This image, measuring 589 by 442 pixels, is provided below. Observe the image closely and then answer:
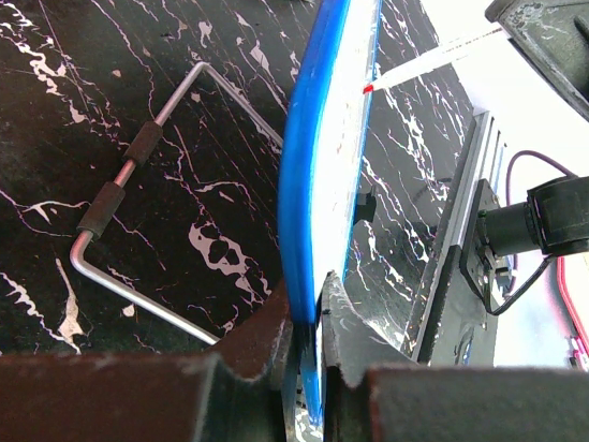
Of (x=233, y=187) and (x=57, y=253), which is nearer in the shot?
(x=57, y=253)

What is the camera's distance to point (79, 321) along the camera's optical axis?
18.3cm

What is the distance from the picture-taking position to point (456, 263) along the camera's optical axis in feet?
1.55

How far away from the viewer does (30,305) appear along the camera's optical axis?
0.564 feet

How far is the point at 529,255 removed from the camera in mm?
698

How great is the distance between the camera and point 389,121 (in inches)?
17.77

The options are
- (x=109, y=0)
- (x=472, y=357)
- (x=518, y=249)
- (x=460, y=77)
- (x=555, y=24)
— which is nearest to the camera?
(x=555, y=24)

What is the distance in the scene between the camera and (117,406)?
0.03 meters

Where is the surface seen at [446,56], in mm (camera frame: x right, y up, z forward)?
(80, 86, 217)

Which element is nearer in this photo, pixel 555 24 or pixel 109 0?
pixel 555 24

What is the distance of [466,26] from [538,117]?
0.707ft

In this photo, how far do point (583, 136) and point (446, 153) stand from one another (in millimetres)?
377

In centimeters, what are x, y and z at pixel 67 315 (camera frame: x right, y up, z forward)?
(-9.7, -4.1, 18.0)

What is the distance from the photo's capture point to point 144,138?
0.23m

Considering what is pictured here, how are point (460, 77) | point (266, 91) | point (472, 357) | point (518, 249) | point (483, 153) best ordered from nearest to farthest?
point (266, 91) → point (472, 357) → point (518, 249) → point (483, 153) → point (460, 77)

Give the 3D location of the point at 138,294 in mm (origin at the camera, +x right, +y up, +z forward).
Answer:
(-75, -36, 204)

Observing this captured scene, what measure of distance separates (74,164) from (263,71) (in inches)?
6.59

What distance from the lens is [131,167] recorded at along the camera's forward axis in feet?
0.71

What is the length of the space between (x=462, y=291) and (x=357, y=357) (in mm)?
428

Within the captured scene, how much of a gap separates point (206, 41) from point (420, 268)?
0.28 metres

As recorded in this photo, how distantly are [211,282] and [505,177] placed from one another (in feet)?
2.09

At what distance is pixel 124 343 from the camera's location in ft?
0.64
